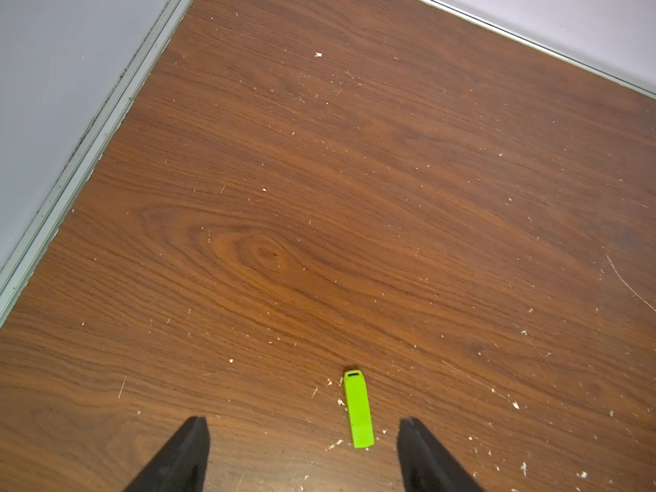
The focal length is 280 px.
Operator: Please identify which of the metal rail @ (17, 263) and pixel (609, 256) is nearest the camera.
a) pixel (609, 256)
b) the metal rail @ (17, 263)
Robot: b
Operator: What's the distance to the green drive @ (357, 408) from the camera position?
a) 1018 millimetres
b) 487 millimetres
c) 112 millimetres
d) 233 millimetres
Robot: d
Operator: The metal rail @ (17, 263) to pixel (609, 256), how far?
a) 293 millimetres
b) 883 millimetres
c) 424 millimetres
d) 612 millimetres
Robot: d
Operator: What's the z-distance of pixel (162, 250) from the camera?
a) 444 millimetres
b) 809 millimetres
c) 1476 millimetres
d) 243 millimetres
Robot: d
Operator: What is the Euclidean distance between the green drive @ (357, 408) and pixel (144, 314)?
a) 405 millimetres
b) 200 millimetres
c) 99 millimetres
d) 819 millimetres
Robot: b
